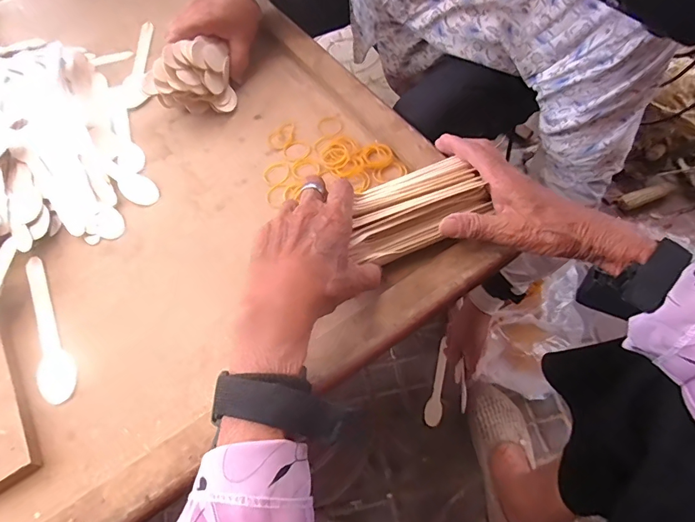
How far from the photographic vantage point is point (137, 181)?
0.454 meters

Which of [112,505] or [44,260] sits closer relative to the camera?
[112,505]

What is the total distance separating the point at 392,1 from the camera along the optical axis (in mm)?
511

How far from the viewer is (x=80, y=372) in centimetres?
36.2

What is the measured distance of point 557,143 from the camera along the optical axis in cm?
50.3

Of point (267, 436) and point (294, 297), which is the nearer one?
point (267, 436)

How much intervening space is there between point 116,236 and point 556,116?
48.9 cm

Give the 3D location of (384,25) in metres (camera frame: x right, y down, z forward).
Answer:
(0.052, -0.331, 0.614)

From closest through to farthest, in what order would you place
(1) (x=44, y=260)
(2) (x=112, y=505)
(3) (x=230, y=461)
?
(3) (x=230, y=461) → (2) (x=112, y=505) → (1) (x=44, y=260)

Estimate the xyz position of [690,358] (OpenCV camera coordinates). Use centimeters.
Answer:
(22.6, 6.4, 28.6)

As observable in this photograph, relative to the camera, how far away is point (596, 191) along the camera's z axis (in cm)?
52.7

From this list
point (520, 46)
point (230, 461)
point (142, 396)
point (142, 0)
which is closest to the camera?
point (230, 461)

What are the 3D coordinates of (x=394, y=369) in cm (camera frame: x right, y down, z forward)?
(8.3, 18.9, 76.3)

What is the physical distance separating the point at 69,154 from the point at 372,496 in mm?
621

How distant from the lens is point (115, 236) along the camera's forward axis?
427mm

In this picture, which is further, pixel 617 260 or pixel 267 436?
pixel 617 260

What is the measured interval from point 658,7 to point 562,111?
29.9cm

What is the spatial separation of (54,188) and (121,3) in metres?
0.372

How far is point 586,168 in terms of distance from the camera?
508 mm

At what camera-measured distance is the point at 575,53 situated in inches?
17.18

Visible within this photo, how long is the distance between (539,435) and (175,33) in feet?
2.509

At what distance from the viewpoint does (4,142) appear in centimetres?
46.2

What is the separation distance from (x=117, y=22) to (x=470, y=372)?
0.729 m
